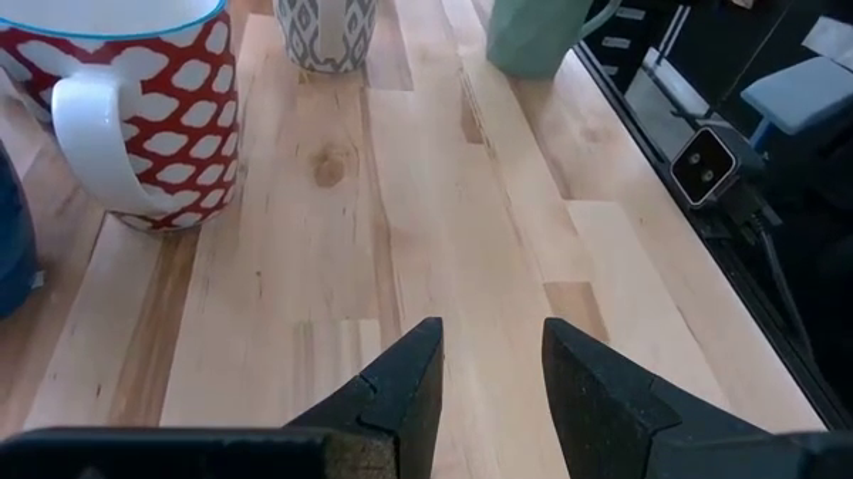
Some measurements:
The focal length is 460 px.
> Which edge of the photo, left or right, is the white handle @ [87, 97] farther from?
right
> If the camera pans steadily, which direction, left or right, keeps the red-and-white patterned mug in view the longest?
left
> Would panning the wrist camera slightly left bring the white handle nearer the image centre?
yes
> Relative to the gripper in the camera image, which side does the red-and-white patterned mug leave unoccupied, left or right?
right
